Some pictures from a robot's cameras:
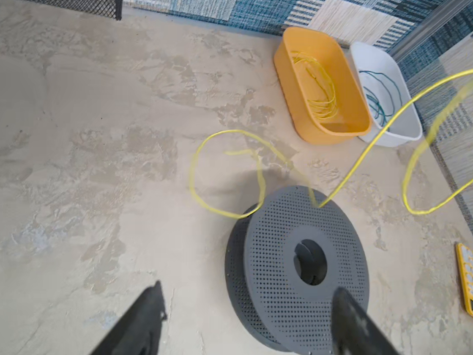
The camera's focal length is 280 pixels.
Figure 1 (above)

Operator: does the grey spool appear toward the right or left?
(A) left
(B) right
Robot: B
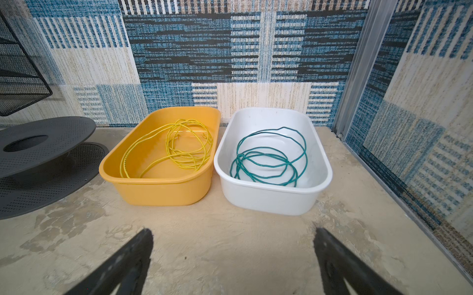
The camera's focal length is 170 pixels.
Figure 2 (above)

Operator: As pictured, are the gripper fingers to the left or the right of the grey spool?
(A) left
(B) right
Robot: B
